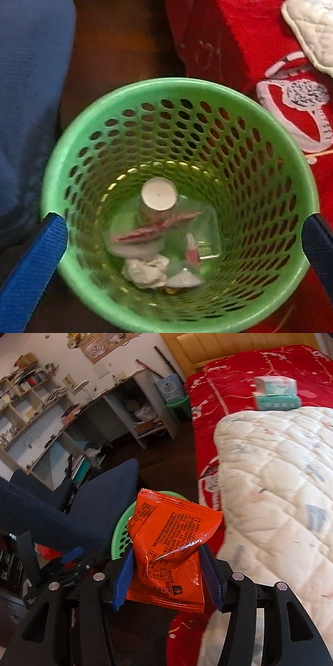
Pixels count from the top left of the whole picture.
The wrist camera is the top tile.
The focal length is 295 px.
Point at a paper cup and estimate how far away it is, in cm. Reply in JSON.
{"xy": [158, 196], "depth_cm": 42.3}
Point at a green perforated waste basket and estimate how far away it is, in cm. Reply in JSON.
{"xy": [183, 112], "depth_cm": 37.1}
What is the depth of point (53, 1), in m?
0.44
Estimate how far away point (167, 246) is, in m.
0.44
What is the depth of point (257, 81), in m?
0.40
